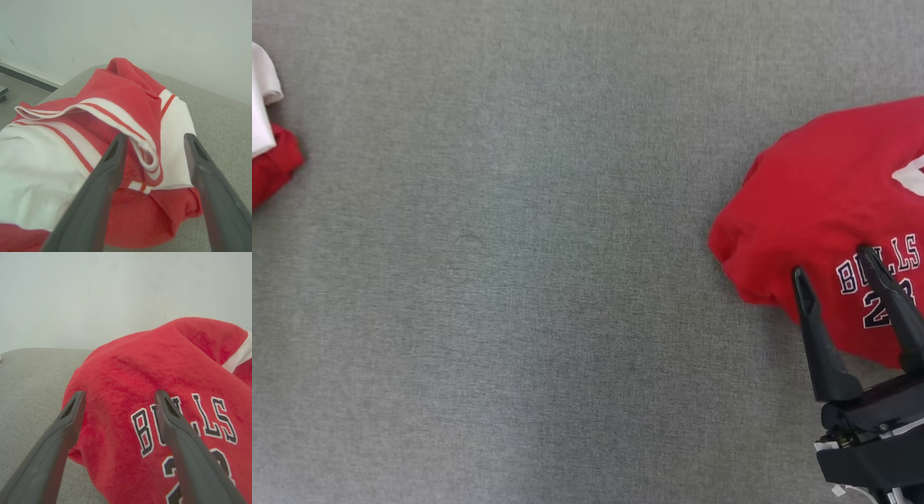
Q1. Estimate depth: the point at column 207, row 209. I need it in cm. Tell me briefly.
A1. Around 6.6 centimetres.

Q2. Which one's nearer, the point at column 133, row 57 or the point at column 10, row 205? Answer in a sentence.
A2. The point at column 10, row 205 is the nearer one.

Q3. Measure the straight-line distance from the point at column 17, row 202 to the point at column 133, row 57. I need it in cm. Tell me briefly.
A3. Roughly 44.5 centimetres.

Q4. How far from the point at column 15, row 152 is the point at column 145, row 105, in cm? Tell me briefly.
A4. Roughly 9.8 centimetres in a straight line.

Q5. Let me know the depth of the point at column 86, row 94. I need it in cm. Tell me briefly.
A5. About 13.5 centimetres.

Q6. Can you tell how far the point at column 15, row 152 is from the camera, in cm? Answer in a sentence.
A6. It's about 12.9 centimetres away.

